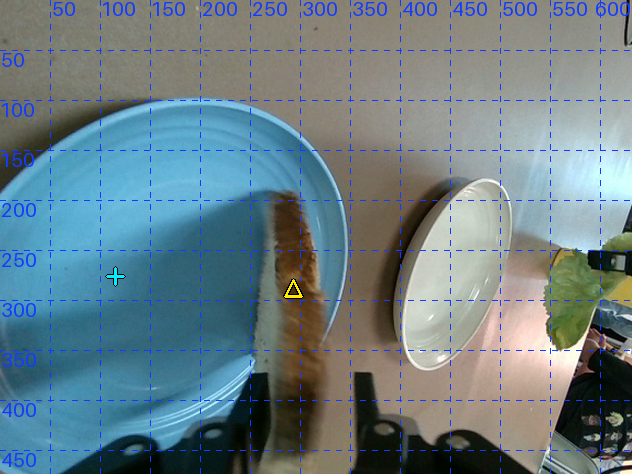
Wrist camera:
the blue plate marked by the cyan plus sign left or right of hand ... left
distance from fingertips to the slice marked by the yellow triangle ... 44 mm
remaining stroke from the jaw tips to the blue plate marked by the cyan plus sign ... 36 mm
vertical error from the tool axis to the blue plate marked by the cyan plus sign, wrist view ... 41 mm up
